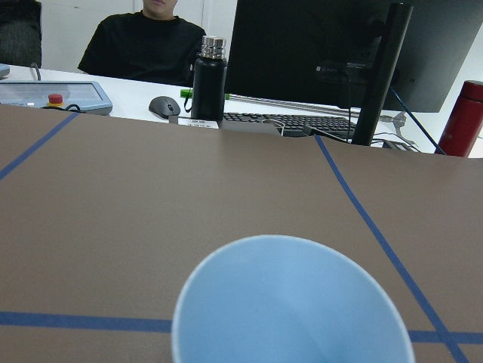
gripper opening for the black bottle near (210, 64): 62 millimeters
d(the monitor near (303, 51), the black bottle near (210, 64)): 178 millimeters
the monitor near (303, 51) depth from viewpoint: 649 millimeters
